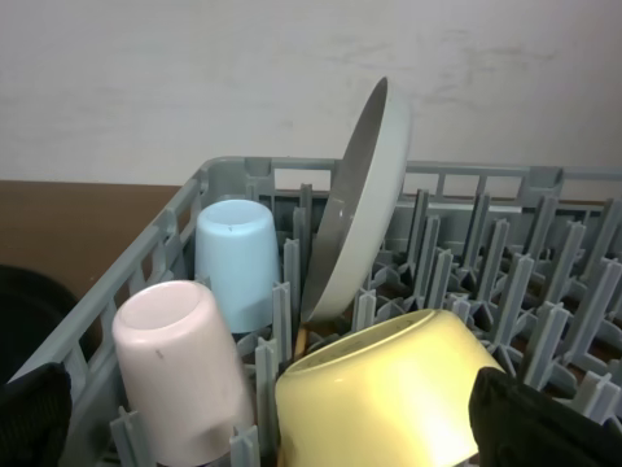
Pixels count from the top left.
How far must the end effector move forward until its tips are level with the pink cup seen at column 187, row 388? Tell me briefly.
9.2 cm from the fingertips.
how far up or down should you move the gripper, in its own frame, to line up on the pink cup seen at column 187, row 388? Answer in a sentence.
The pink cup seen at column 187, row 388 is 9.3 cm down.
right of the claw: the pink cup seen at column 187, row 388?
no
